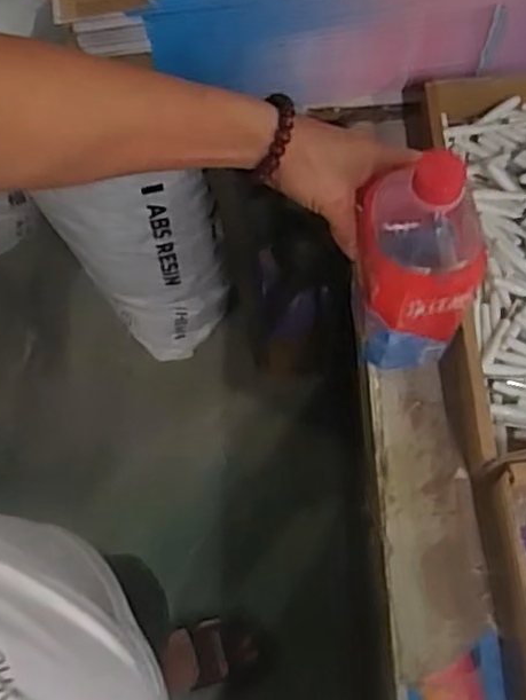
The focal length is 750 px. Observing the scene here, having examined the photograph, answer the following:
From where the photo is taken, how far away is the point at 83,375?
1385mm

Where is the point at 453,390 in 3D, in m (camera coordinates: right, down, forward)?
(0.150, 0.031, 0.574)

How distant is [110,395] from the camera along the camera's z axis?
1.391m

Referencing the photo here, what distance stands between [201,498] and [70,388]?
318 millimetres

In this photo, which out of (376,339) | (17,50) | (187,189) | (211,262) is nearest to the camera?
(17,50)

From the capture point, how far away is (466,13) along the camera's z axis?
626mm

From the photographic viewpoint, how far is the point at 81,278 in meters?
1.389

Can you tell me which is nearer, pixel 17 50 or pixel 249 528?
pixel 17 50

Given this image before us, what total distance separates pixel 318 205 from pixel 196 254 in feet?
2.259

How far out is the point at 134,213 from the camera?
1.055 meters

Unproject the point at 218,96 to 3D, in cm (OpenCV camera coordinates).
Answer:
(-2.6, -15.1, 44.7)

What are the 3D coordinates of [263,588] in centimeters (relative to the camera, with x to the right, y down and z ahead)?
(0.3, 38.1, 121.4)

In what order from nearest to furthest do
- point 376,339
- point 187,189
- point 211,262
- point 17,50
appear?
point 17,50 < point 376,339 < point 187,189 < point 211,262

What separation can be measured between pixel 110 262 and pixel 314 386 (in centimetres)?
41.9

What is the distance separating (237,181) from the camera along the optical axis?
960mm

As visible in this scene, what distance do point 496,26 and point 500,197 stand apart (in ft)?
0.518

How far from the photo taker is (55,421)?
54.34 inches

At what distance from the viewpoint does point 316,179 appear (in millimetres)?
490

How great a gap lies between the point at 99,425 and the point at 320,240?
24.57 inches

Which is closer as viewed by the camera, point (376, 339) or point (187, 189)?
point (376, 339)

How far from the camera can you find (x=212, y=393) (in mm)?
1387

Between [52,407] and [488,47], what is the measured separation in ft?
3.263

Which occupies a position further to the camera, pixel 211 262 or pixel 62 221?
pixel 211 262
